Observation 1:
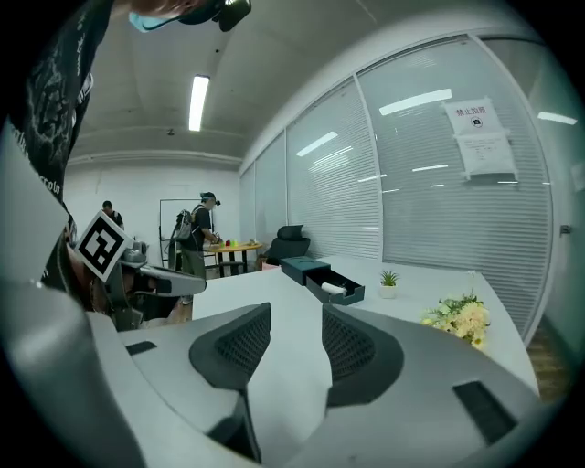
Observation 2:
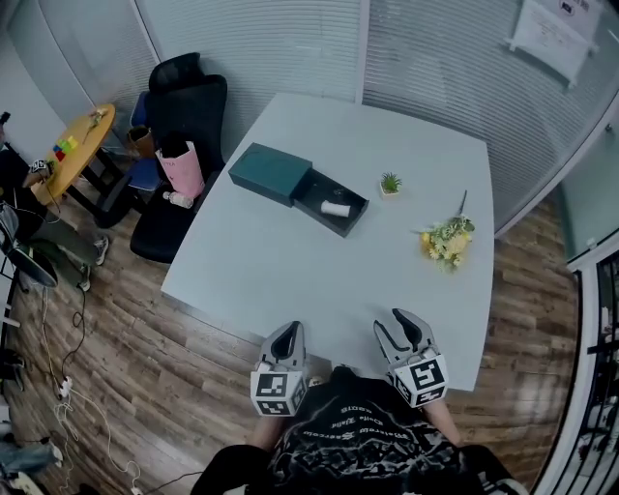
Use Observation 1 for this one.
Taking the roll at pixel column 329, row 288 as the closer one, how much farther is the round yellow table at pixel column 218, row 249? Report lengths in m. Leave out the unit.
1.31
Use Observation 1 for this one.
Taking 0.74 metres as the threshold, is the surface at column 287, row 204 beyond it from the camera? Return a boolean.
True
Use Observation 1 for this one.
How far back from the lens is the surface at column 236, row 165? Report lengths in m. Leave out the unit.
3.51
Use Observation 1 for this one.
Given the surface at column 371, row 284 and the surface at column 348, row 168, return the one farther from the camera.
surface at column 348, row 168
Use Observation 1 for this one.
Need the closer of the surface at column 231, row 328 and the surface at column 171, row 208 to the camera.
surface at column 231, row 328
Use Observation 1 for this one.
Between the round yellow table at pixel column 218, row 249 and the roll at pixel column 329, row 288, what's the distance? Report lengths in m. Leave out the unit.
1.75
